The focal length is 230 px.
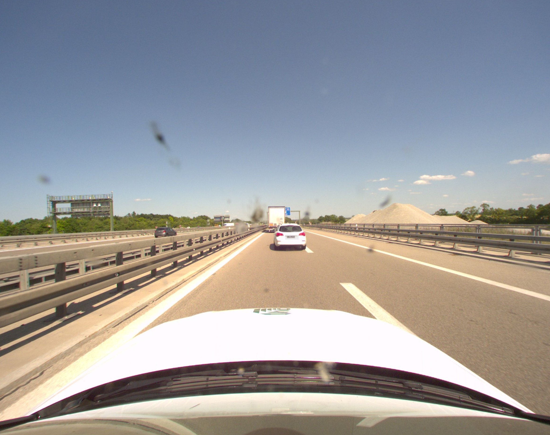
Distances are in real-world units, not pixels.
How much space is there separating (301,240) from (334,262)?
10.2ft

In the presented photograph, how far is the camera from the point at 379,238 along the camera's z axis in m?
18.7

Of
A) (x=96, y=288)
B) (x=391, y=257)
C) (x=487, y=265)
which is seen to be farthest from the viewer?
(x=391, y=257)

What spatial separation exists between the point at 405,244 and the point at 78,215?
233 feet

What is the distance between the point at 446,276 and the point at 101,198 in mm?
69213

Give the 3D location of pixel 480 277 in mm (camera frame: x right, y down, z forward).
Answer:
(5472, 1569, 6197)

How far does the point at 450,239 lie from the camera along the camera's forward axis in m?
11.6

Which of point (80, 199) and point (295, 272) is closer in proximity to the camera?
point (295, 272)

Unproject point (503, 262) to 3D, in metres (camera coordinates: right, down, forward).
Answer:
(8.08, 1.57, 8.27)

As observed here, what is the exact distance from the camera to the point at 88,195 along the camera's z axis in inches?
2190

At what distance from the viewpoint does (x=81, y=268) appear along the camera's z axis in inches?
227

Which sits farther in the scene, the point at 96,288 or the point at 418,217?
the point at 418,217

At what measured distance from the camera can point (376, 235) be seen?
20858 millimetres

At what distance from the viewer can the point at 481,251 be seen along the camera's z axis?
1008 centimetres

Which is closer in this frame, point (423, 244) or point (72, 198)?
point (423, 244)

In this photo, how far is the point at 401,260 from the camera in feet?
29.1

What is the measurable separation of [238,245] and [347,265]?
8436 mm

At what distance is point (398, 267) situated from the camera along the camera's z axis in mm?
7551

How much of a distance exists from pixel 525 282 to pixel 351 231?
72.2ft

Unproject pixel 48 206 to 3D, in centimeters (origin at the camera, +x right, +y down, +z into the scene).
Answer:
(-5513, -266, 5383)

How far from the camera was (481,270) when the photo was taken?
278 inches

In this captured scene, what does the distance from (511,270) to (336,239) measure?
42.2 ft

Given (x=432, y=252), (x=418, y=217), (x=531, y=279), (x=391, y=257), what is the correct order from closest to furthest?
(x=531, y=279)
(x=391, y=257)
(x=432, y=252)
(x=418, y=217)
